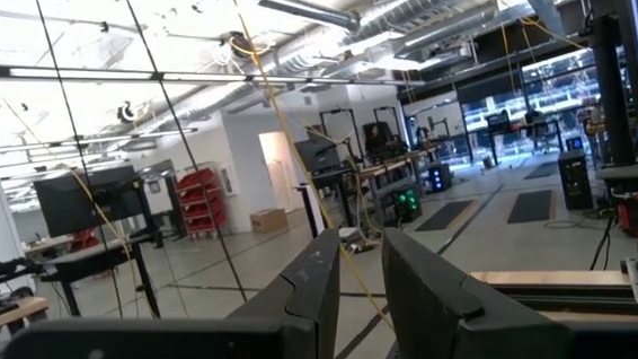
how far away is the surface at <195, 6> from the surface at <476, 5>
roughly 3.46 m

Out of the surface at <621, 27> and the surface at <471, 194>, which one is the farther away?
the surface at <471, 194>

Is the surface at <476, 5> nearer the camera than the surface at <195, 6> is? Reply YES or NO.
NO

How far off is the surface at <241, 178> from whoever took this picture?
roughly 6.01 m

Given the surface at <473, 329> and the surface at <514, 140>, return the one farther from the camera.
the surface at <514, 140>

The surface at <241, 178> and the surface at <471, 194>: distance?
roughly 3.53 m

